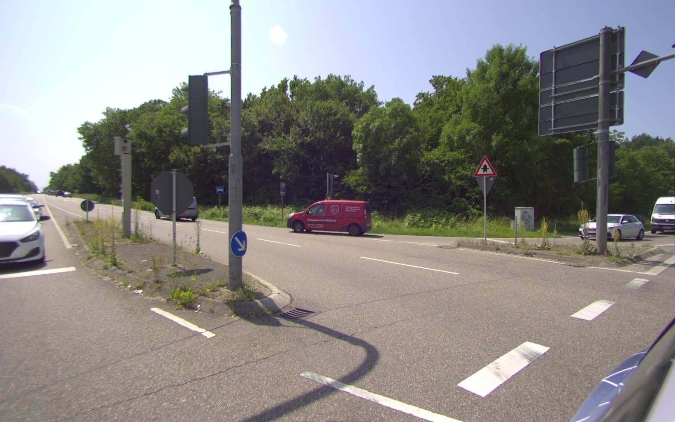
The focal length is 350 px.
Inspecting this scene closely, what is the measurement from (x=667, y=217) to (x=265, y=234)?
2730cm

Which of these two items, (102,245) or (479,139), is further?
(479,139)

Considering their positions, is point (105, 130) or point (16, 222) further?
point (105, 130)

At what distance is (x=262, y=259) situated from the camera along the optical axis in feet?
30.0

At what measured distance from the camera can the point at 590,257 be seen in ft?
32.2

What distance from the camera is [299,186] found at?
30.7 meters

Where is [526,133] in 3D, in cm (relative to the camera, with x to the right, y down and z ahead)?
(1469, -540, 2654)

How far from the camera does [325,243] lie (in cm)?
1334

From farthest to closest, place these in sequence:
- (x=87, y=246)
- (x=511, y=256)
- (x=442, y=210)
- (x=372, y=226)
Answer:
(x=442, y=210) → (x=372, y=226) → (x=511, y=256) → (x=87, y=246)

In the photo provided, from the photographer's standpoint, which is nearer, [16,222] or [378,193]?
[16,222]

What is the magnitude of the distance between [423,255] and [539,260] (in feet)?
10.6

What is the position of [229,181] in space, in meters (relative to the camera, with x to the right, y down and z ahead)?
(-9.81, -2.31, 33.14)

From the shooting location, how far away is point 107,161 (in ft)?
235

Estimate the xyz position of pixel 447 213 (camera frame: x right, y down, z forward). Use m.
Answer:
(7.63, 0.46, 23.24)

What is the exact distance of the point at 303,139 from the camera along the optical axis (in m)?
31.6

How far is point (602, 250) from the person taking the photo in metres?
10.7

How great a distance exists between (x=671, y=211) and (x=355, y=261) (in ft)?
90.5

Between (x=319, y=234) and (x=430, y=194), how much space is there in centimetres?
1281

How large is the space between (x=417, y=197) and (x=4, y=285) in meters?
22.5

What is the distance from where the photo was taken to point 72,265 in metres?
7.99

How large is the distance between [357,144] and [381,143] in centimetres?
201

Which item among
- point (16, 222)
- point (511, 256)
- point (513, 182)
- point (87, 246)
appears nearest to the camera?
point (16, 222)

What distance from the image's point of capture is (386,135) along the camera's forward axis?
997 inches
